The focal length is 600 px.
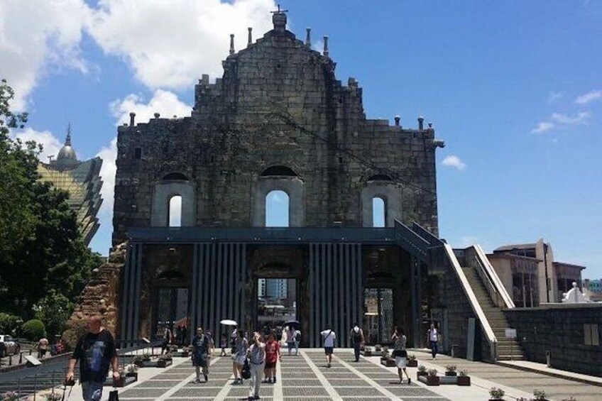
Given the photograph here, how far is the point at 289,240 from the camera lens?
30422 millimetres

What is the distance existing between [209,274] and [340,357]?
869 centimetres

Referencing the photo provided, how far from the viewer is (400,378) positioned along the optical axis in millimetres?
15859

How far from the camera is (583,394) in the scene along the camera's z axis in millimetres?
13234

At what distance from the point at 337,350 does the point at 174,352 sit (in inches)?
291

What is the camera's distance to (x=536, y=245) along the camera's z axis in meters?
44.4

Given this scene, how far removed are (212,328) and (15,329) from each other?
613 inches

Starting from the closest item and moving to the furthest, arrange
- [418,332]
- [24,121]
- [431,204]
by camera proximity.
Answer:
[24,121], [418,332], [431,204]

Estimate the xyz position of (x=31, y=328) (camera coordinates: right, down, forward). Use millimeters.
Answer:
(-16491, 7822, 36750)

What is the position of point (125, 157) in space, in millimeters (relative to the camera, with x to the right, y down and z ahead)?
(-10152, -2502, 34688)

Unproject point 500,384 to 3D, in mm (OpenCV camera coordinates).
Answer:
(4999, 4615, 15070)

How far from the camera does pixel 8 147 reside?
22094mm

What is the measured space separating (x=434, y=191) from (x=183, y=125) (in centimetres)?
1510

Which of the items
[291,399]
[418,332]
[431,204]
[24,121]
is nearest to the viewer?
[291,399]

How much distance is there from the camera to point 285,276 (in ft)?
106

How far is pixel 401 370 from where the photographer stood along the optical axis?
15.7m

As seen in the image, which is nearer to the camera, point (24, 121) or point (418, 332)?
point (24, 121)

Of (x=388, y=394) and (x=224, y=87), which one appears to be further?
(x=224, y=87)

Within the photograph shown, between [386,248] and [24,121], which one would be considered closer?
[24,121]

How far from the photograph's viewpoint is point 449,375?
1593 centimetres

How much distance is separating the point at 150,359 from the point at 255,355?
1033 cm

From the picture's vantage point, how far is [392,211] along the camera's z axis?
3409 centimetres

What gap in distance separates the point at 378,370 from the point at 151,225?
18435 mm
